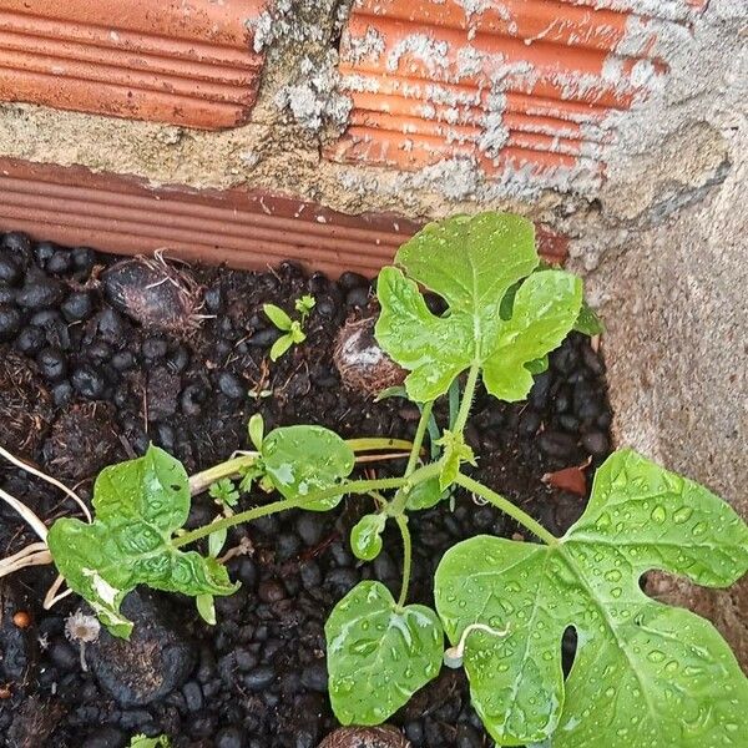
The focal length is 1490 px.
Camera distance of point (65, 488) in meters? Roughly is fine.
Answer: 0.63 m
need distance point (693, 193) to the black pebble located at (40, 293)
(in meters) Roughly is fine.
Answer: 0.28 m
Would you say the black pebble located at (40, 293) sits under 1 m away from the camera?
Answer: Yes
Depth estimate for the plant stem located at (292, 505), please. (in meters) Roughly is fine.
Answer: 0.56 m
Which of the two, the small weed sprout located at (289, 324) or the small green leaf located at (473, 306), is further from the camera?
Answer: The small weed sprout
Estimate depth: the green plant located at (476, 577). (in meters) Roughly is fine.
Answer: 0.54 m
Distance of point (158, 41) from the lens in meters? Roughly is fine.
Answer: 0.58 m
